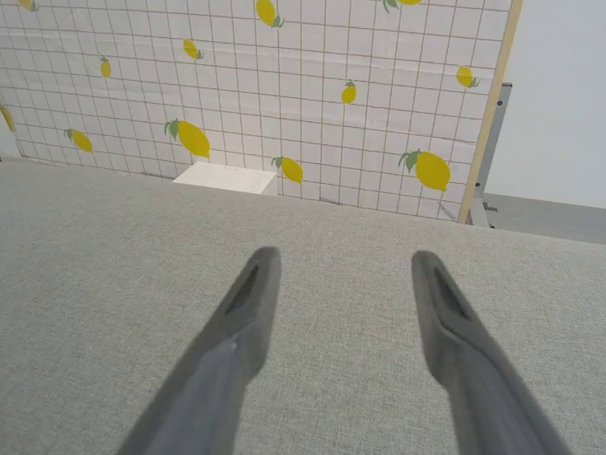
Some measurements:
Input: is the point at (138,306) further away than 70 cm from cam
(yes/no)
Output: No.
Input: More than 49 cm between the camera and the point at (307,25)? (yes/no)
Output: Yes.
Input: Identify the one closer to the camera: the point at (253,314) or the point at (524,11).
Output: point at (253,314)
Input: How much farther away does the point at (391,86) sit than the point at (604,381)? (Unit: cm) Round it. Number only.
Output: 59
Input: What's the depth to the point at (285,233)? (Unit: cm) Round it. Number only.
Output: 41
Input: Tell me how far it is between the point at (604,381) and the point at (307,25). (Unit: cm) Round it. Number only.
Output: 80
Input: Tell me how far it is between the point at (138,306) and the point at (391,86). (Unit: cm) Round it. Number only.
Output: 71
